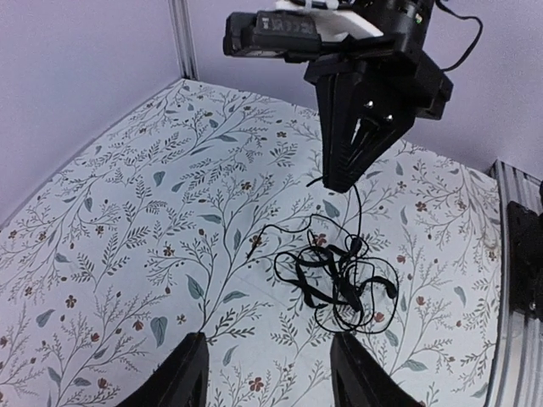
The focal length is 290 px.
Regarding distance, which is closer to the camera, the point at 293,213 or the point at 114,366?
the point at 114,366

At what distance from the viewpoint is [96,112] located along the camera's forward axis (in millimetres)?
488

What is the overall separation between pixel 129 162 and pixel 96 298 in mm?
232

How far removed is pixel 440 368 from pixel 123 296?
357 mm

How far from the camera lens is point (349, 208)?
0.371 m

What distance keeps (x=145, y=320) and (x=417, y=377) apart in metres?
0.290

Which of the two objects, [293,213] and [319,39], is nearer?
[319,39]

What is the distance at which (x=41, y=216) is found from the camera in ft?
1.184

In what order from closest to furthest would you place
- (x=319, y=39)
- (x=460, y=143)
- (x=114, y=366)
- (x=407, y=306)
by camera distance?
(x=319, y=39) < (x=114, y=366) < (x=407, y=306) < (x=460, y=143)

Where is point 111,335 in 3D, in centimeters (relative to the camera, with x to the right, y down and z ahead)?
(-17.0, 14.7, 25.8)

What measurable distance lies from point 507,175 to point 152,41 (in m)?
0.780

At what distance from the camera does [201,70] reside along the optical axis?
662 millimetres

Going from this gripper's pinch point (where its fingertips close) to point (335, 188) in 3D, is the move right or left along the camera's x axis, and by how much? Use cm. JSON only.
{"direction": "right", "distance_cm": 4.7}

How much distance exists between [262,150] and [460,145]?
38.5 cm

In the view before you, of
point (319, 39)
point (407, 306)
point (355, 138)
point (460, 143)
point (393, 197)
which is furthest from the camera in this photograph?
point (460, 143)

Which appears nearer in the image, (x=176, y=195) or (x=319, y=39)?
(x=319, y=39)

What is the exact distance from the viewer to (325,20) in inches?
5.84

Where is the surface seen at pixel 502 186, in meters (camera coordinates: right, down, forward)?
(0.415, -0.022, 0.397)

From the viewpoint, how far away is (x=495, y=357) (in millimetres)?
226

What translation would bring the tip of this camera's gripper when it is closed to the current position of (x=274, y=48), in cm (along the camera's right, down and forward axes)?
(0.3, -13.4, 5.0)

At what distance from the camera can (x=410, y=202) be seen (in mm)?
377

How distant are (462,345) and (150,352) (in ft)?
1.101

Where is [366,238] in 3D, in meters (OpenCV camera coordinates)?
(0.121, 0.048, 0.340)

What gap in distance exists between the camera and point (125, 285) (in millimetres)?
298

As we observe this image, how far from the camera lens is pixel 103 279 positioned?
301 millimetres

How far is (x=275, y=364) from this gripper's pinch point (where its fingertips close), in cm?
18.7

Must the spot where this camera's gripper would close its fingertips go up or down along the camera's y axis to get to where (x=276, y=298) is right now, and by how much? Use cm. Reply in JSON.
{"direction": "down", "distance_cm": 5.3}
